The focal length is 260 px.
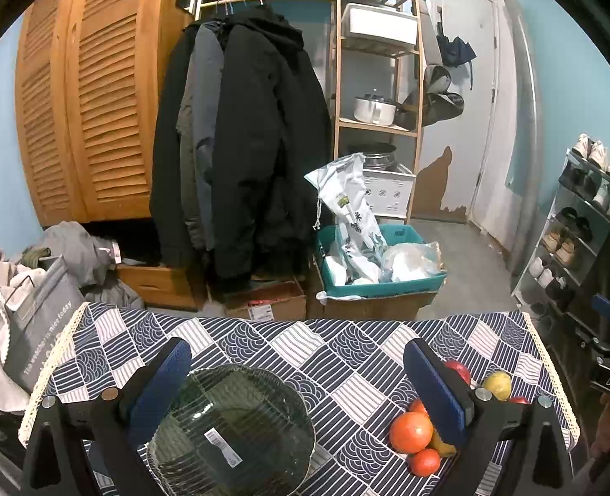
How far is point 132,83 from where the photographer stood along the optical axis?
47.7cm

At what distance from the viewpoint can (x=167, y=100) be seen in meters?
0.512

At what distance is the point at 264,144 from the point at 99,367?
61.0 cm

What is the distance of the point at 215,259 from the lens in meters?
0.648

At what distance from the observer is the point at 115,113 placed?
516mm

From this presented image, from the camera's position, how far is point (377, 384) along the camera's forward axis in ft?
1.256

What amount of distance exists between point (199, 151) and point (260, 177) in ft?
0.532

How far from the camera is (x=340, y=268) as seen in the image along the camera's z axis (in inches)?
28.07

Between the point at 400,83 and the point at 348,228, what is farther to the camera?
the point at 400,83

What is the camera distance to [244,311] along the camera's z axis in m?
0.787

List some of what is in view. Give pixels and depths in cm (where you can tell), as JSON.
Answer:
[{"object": "white barcode sticker", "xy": [223, 447], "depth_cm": 27.8}, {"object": "grey bag", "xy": [43, 317]}, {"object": "glass plate", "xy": [197, 401]}]

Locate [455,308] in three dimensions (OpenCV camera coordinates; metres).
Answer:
(0.715, 0.273, 1.041)

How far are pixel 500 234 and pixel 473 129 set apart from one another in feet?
2.589

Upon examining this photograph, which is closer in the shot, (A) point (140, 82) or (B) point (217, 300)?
(A) point (140, 82)

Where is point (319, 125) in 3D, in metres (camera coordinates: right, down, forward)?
(0.047, -0.370, 0.713)

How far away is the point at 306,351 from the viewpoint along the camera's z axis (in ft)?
1.370

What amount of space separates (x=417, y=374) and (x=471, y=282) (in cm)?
142.5

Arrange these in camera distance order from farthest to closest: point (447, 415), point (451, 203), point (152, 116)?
1. point (451, 203)
2. point (152, 116)
3. point (447, 415)
